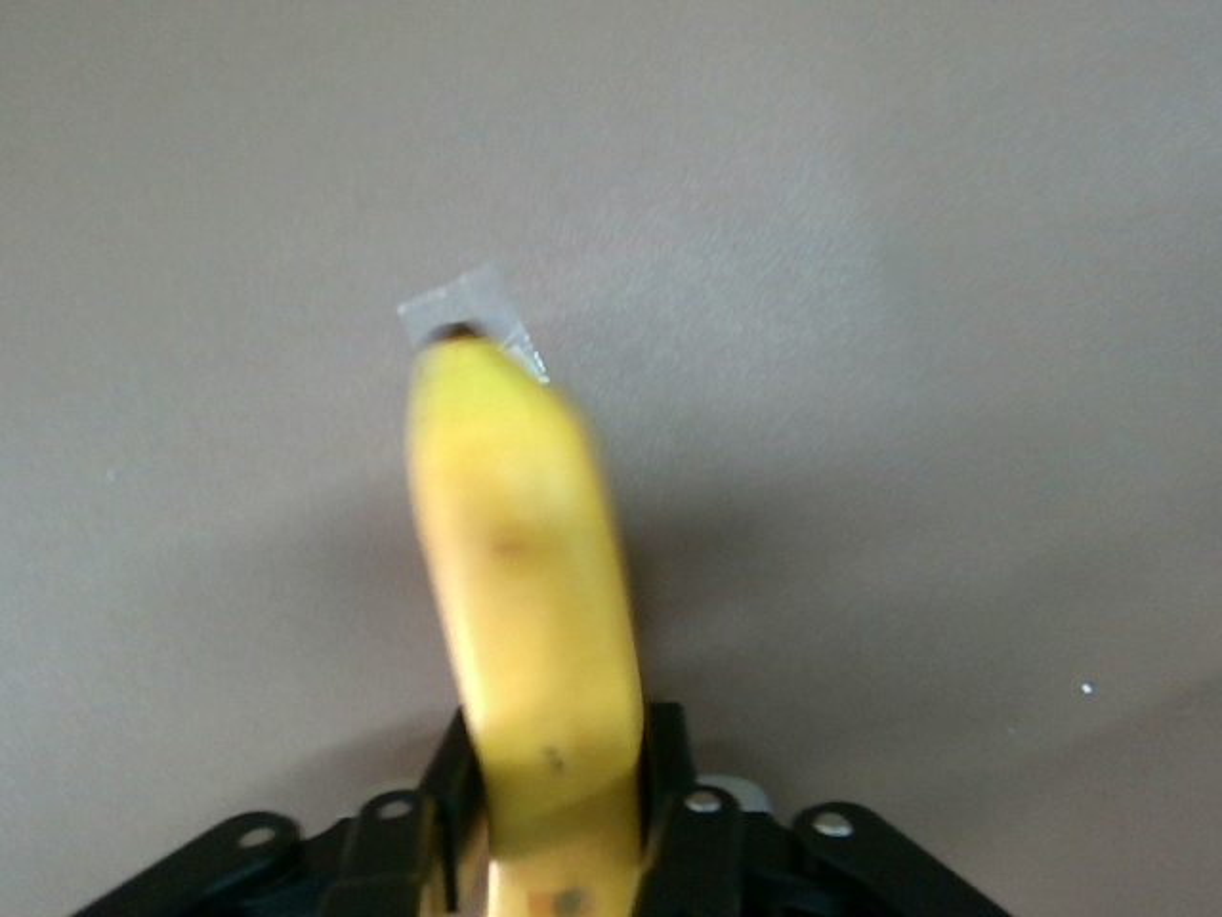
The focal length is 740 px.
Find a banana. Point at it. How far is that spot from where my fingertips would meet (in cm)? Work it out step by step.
Where the fingertips would meet: at (570, 746), depth: about 16.4 cm
Banana: at (516, 526), depth: about 12.7 cm
Forward = object depth - fingertip depth = 12.7 - 16.4 = -3.7 cm
Right of the fingertips: about -0.7 cm
Down from the fingertips: about -5.2 cm
Straight-line distance = sqrt(forward^2 + right^2 + down^2) = sqrt((-3.7)^2 + (-0.7)^2 + (-5.2)^2) = 6.4 cm
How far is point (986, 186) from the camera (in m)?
0.162
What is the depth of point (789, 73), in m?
0.159
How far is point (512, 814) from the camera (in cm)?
13.2
